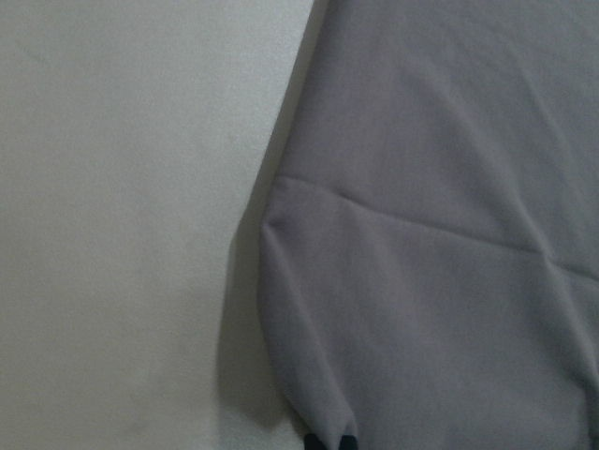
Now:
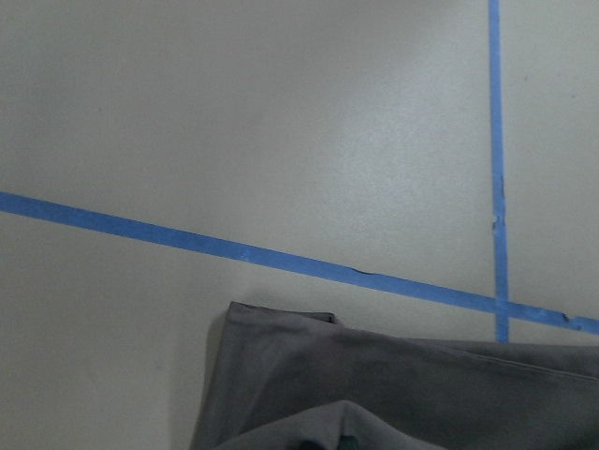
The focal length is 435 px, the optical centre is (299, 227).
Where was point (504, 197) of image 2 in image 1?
out of view
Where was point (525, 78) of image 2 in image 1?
out of view
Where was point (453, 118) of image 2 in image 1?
out of view
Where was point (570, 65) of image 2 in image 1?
out of view
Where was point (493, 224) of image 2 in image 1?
out of view
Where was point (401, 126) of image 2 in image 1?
out of view
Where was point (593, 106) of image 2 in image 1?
out of view
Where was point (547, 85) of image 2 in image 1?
out of view
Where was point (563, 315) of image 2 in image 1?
out of view
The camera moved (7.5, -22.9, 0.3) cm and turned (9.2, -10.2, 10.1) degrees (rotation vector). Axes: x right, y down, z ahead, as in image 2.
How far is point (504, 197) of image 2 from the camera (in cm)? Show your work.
Same point in image 1: out of view, so can't triangulate
Depth by eye ≈ 30.7 cm
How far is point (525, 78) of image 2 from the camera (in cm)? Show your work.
Same point in image 1: out of view, so can't triangulate
Depth by eye ≈ 34.9 cm
